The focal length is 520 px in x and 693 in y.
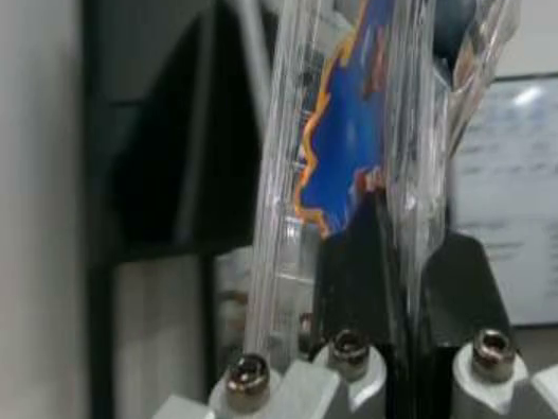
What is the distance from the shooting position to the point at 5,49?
0.810 m

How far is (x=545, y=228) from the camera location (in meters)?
2.145

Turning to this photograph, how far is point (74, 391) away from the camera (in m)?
0.935

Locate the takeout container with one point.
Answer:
[390, 34]

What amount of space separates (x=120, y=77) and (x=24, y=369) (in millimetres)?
359

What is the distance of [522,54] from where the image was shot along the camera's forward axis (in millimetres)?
2205

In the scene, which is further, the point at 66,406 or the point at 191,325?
the point at 191,325

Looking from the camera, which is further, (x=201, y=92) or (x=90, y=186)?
(x=201, y=92)

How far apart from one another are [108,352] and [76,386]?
0.121 m

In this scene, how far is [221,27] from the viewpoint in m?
1.167

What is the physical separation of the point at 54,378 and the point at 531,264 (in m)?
1.961

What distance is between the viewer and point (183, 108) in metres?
0.979

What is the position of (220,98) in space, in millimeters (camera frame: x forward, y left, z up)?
(1148, 122, 181)

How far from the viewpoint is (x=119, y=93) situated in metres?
0.787

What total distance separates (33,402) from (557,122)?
212.0 cm

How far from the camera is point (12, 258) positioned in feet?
2.662

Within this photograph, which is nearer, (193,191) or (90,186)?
(90,186)

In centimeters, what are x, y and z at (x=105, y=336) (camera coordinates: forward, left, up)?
(86.4, 27.2, -15.3)
